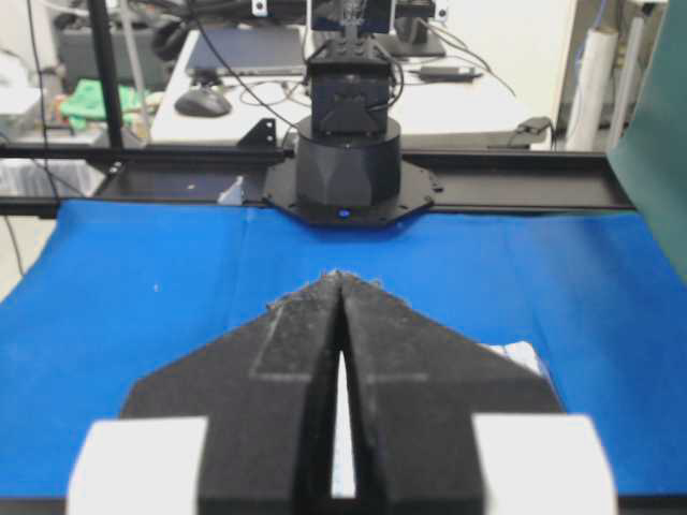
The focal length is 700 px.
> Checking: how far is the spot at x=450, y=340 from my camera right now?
10.7 centimeters
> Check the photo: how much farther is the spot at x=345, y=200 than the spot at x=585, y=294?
12.7 centimeters
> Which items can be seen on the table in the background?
A laptop, a computer mouse and cables
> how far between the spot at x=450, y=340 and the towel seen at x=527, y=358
1.5 centimeters
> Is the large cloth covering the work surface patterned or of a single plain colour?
A single plain colour
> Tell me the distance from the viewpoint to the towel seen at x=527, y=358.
9.5 centimeters
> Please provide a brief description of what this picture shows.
A dark gripper with pale tips extends over a blue-covered work surface, with a black mounted apparatus and a cluttered white table behind it.
